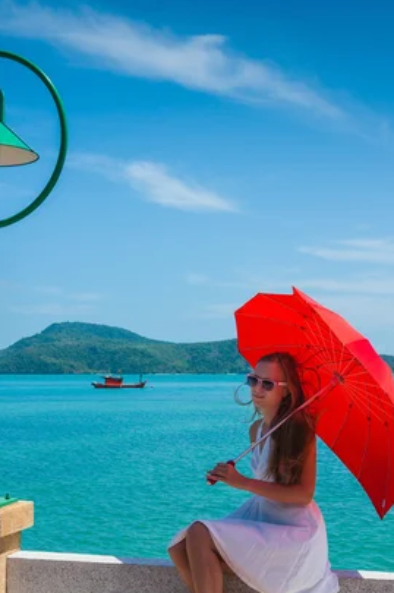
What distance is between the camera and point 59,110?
4527mm

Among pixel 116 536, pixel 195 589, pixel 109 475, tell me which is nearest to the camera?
pixel 195 589

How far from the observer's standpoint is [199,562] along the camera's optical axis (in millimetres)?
3736

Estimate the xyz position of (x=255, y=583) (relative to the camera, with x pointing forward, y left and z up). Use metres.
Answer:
(3.79, -0.25, -1.23)

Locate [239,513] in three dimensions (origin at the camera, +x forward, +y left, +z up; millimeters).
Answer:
(4103, -197, -1000)

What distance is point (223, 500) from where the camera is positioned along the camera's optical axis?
26.0 metres

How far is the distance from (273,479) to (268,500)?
96mm

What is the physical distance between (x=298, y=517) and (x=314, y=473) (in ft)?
0.69

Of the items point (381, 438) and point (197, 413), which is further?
point (197, 413)

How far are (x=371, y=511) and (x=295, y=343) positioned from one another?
2099 cm

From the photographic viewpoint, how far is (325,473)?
107ft

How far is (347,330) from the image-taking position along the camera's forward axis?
3911 mm

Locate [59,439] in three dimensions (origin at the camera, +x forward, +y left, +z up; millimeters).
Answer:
(49367, 7646, -7971)

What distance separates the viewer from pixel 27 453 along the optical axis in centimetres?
4144

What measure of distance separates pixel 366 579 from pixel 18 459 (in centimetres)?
3642

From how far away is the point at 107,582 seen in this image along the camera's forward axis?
4156 mm

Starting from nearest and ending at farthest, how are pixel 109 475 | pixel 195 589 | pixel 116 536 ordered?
pixel 195 589, pixel 116 536, pixel 109 475

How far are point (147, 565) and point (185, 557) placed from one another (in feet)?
1.12

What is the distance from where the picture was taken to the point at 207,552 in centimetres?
375

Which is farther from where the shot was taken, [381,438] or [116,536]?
[116,536]

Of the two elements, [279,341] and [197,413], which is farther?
[197,413]

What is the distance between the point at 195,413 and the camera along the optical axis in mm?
76995

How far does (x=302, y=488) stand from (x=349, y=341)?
0.67 m
